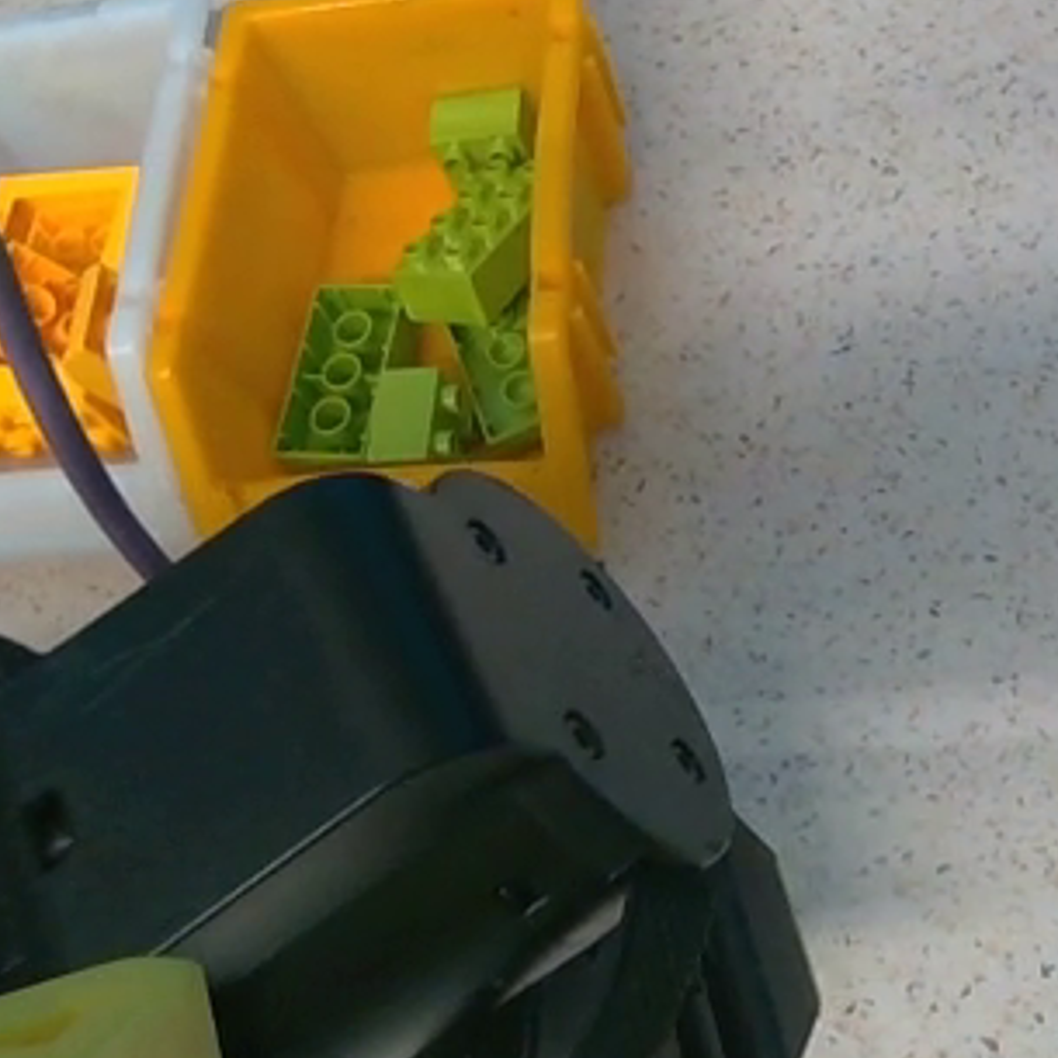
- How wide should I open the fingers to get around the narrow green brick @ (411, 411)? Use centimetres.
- 2.7 cm
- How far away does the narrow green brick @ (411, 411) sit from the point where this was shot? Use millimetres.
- 407 mm
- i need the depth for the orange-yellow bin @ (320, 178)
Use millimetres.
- 473 mm
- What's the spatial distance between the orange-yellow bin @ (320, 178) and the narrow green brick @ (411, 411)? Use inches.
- 4.6 in
